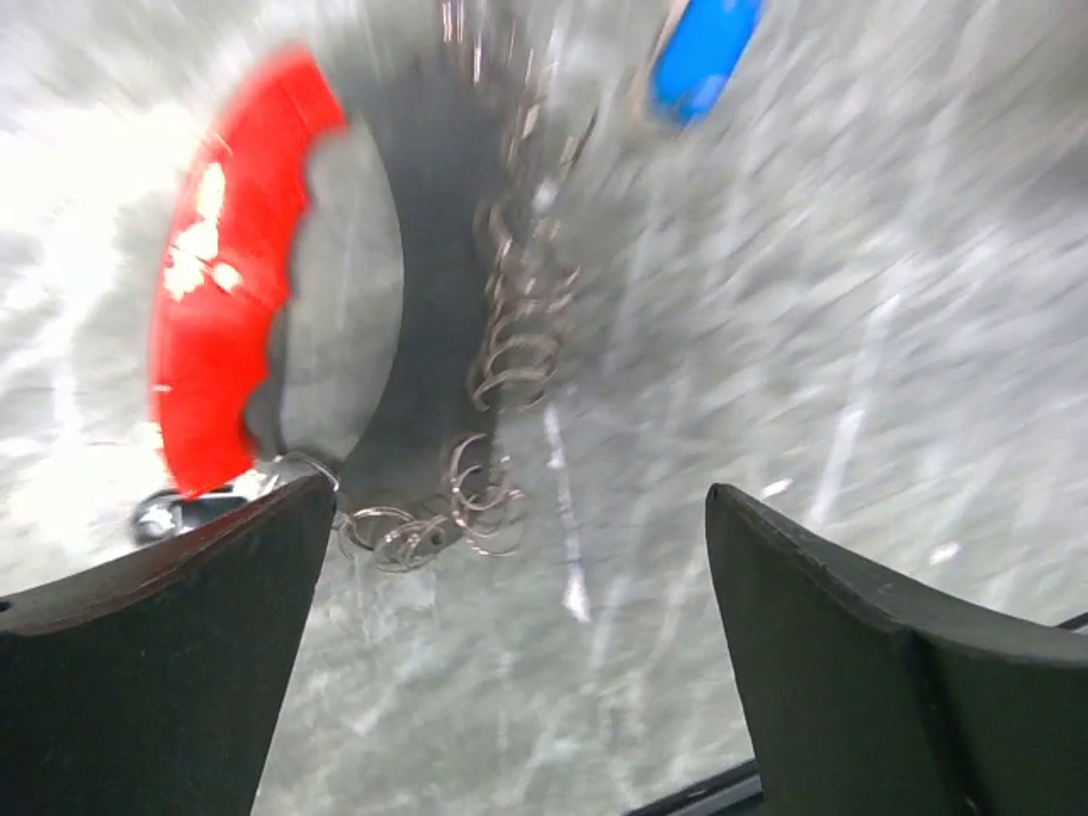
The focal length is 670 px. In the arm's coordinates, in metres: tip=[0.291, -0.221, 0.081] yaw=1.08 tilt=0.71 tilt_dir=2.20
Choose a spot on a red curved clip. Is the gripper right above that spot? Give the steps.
Red curved clip: pixel (225, 288)
Where the gripper would land: (453, 420)
Offset right in the image ≈ -0.060 m
Offset up in the image ≈ 0.043 m
Image right, in the arm's axes = (cos(yaw), sin(yaw)) = (cos(1.08), sin(1.08)) = (0.471, 0.882)
Image up, in the arm's axes = (-sin(yaw), cos(yaw)) = (-0.882, 0.471)
Move = offset right × image right + offset up × image up = -0.060 × (0.471, 0.882) + 0.043 × (-0.882, 0.471) = (-0.066, -0.033) m
Goal = tip + move = (0.291, -0.221) + (-0.066, -0.033) = (0.225, -0.254) m
Length of the move = √((-0.066)² + (-0.033)²) = 0.074 m
Lined up (within 0.02 m)? 0.074 ≥ 0.02, so no
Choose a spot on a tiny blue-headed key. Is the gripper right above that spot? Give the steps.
Tiny blue-headed key: pixel (701, 55)
Where the gripper would land: (453, 420)
Offset right in the image ≈ 0.074 m
Offset up in the image ≈ 0.108 m
Image right, in the arm's axes = (cos(yaw), sin(yaw)) = (cos(1.08), sin(1.08)) = (0.471, 0.882)
Image up, in the arm's axes = (-sin(yaw), cos(yaw)) = (-0.882, 0.471)
Move = offset right × image right + offset up × image up = 0.074 × (0.471, 0.882) + 0.108 × (-0.882, 0.471) = (-0.060, 0.116) m
Goal = tip + move = (0.291, -0.221) + (-0.060, 0.116) = (0.231, -0.105) m
Length of the move = √((-0.060)² + 0.116²) = 0.131 m
Lined up (within 0.02 m)? 0.131 ≥ 0.02, so no
